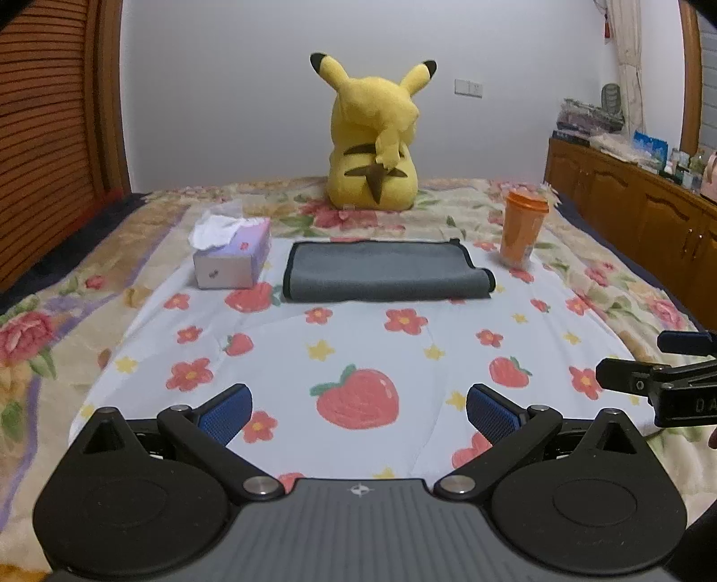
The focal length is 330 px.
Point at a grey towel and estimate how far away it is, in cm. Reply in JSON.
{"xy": [387, 272], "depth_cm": 48.4}
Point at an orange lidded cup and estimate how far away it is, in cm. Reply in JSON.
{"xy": [522, 230], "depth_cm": 51.7}
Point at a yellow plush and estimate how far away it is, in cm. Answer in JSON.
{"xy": [374, 139], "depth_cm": 72.9}
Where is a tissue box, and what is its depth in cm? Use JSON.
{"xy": [233, 257], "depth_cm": 43.1}
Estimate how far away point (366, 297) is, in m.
0.445
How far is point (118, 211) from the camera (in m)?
0.690
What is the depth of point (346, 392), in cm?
31.2
